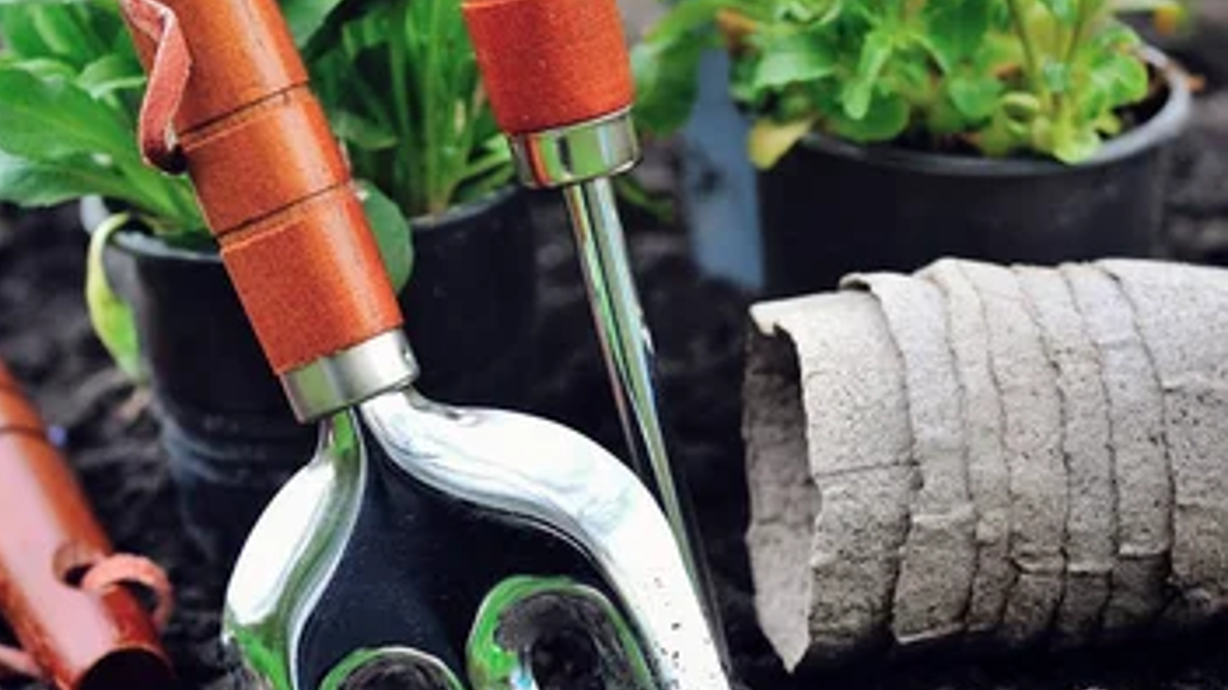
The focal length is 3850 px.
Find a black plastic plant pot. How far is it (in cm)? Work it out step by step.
Position in the image: (963, 204)
Edge pixels: (764, 229), (1166, 180)
Size in pixels = √((1166 − 764)² + (229 − 180)²) = 405 px
True size ≈ 8.6 cm
Depth = focal length × true size / size in pixels = 3850 × 8.6 / 405 = 81.8 cm
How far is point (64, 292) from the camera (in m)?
0.974
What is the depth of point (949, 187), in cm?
80.9
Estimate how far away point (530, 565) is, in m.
0.707
